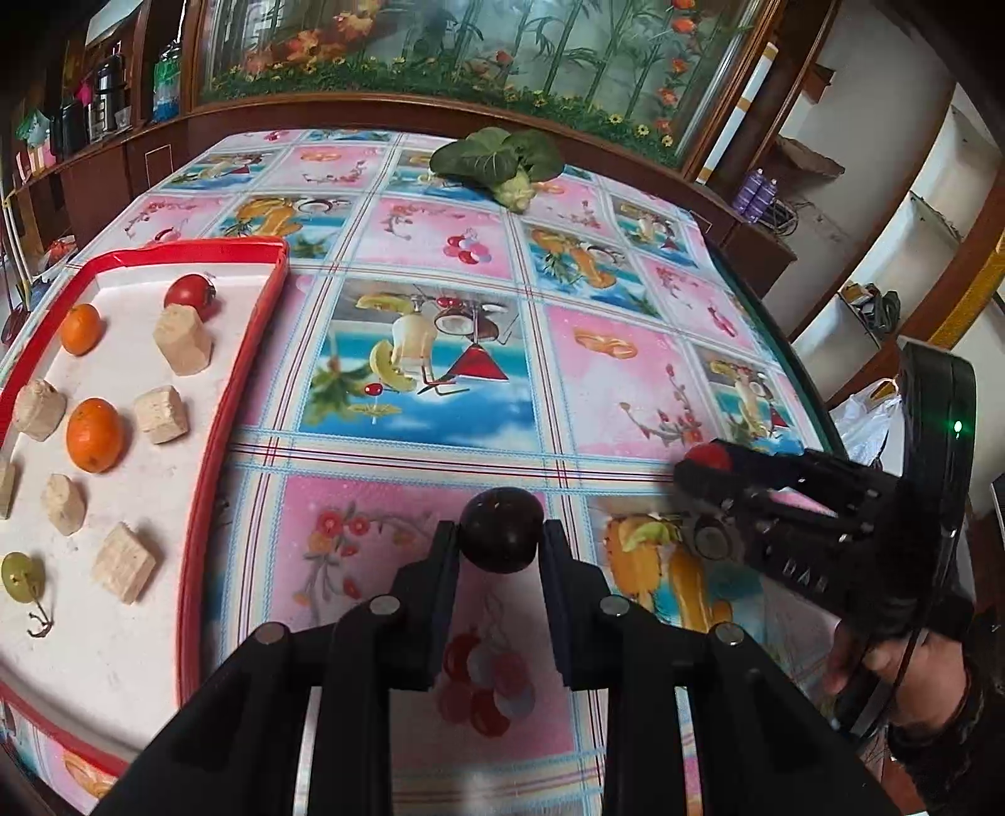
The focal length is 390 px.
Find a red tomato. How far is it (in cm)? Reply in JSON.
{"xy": [190, 290], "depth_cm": 16.0}
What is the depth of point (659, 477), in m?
0.21
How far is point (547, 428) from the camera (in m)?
0.21
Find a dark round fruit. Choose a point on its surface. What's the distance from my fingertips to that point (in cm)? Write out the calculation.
Where the fingertips would meet: pixel (496, 532), depth ≈ 13.1 cm
Dark round fruit: pixel (500, 522), depth ≈ 10.8 cm
Forward = object depth - fingertip depth = 10.8 - 13.1 = -2.3 cm
Right of the fingertips ≈ 0.1 cm
Down from the fingertips ≈ -0.9 cm
Distance = sqrt(forward^2 + right^2 + down^2) = sqrt((-2.3)^2 + 0.1^2 + (-0.9)^2) = 2.5 cm
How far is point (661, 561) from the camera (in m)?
0.18
